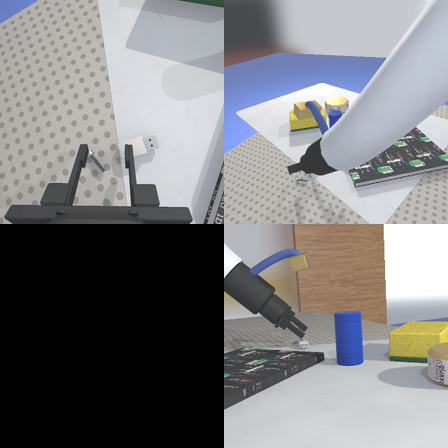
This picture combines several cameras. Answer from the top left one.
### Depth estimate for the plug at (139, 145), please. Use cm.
I'd estimate 11.6 centimeters.

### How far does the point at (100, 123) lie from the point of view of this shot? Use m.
It's about 0.139 meters away.

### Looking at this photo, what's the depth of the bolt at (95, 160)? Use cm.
Roughly 12.7 centimeters.

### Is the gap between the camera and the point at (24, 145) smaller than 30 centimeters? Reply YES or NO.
YES

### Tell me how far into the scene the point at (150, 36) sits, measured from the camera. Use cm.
14.7 centimeters or so.

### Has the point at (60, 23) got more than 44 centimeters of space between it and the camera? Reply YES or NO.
NO

